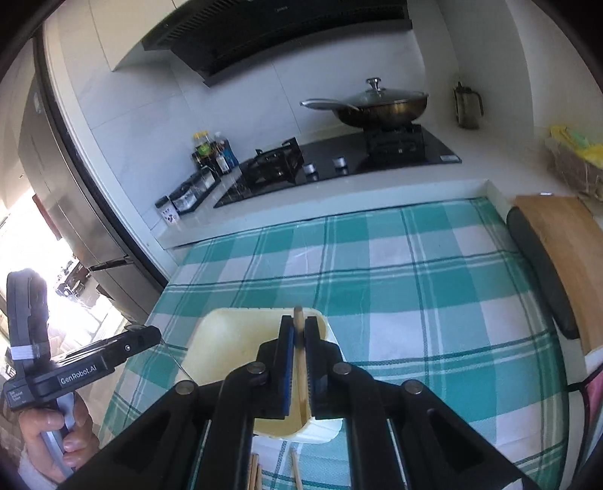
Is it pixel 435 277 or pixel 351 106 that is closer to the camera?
pixel 435 277

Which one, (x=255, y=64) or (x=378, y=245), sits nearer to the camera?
(x=378, y=245)

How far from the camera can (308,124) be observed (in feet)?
2.96

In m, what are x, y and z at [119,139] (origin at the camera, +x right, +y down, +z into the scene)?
(-0.639, -0.435, 0.557)

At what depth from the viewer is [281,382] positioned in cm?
7.1

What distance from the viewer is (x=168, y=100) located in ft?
2.47

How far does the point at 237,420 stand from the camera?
0.05 m

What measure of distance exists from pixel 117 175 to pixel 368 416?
886 mm

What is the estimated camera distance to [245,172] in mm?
766

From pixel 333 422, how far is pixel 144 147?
1.00 meters

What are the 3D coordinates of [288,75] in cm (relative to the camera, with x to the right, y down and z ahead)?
(-3.7, -78.3, 74.9)

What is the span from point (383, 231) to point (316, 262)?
0.15 meters

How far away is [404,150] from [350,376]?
680 mm

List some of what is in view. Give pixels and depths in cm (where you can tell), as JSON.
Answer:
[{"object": "holder", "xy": [233, 339], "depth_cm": 26.6}, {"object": "single chopstick", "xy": [297, 314]}]

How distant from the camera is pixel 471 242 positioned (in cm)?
34.2

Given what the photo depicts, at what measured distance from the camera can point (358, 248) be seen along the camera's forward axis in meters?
0.44

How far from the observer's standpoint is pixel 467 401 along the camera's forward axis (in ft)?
0.60

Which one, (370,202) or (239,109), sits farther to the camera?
(239,109)
